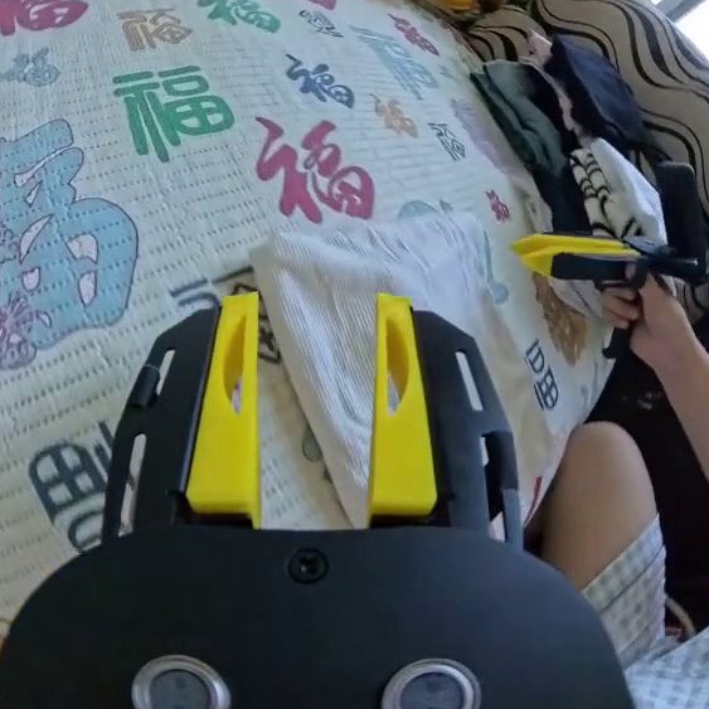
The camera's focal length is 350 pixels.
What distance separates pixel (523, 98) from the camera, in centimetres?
78.5 cm
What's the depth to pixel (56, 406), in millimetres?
205 mm
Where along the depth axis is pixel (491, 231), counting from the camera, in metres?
0.579 m
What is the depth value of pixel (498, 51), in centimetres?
97.4 cm
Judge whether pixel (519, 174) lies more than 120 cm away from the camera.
No
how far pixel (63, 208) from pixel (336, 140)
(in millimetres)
350 mm
